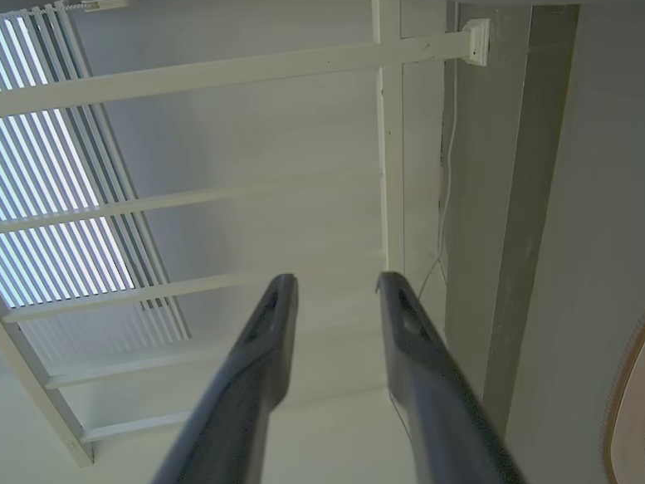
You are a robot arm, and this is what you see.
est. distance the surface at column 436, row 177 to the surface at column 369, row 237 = 238 millimeters.
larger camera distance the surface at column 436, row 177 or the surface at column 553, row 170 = The surface at column 436, row 177.
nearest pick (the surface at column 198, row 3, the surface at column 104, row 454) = The surface at column 198, row 3.
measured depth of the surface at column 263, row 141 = 980 millimeters.
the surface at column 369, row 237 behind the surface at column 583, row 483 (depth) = 416 millimeters.
